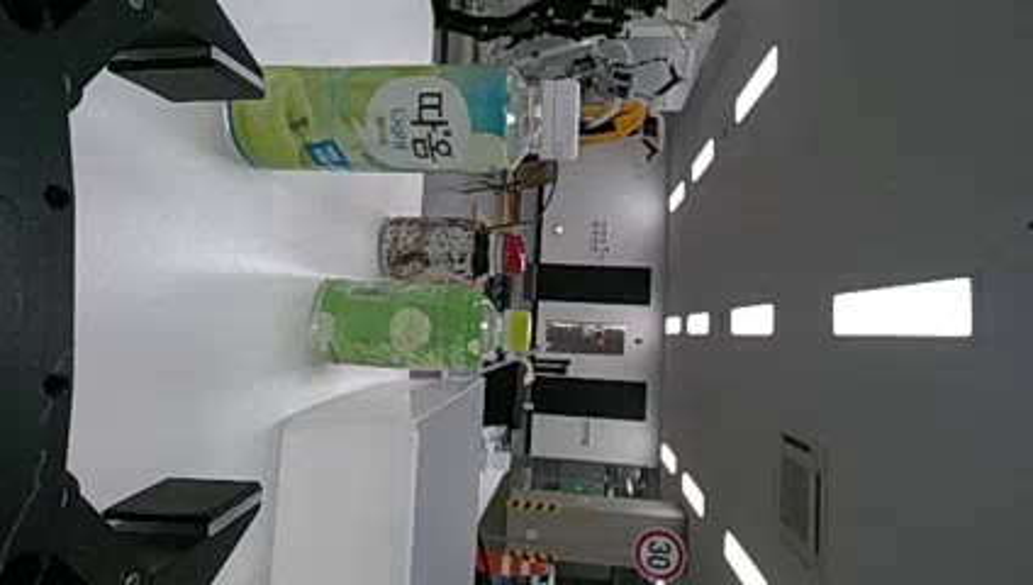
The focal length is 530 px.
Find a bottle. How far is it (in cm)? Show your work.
Pixel: (425, 118)
Opposite edges: (403, 67), (403, 171)
Apparent size = 171 − 67 = 104 px
Physical size ≈ 5.2 cm
Depth = focal length × physical size ÷ apparent size = 530 × 5.2 ÷ 104 = 26.5 cm
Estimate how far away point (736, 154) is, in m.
5.788
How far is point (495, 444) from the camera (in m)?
1.802
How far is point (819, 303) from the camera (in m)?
3.819
